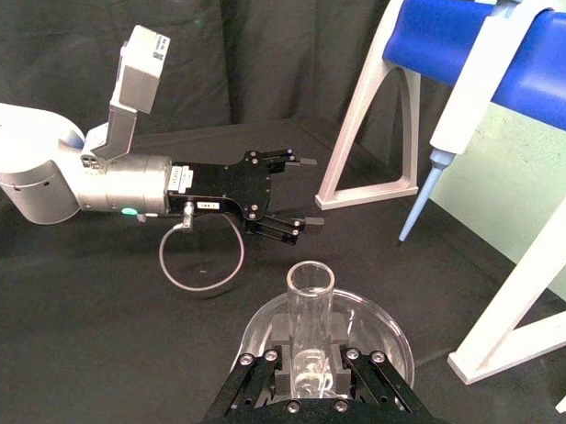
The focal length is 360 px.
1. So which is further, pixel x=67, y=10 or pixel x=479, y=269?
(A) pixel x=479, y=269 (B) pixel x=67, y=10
(B)
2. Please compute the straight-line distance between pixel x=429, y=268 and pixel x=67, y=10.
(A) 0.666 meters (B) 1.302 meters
(A)
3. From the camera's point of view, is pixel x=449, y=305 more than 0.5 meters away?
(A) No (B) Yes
(A)
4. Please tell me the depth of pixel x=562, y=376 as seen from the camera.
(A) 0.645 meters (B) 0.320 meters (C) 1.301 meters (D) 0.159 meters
(B)
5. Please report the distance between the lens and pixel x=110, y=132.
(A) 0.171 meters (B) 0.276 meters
(B)
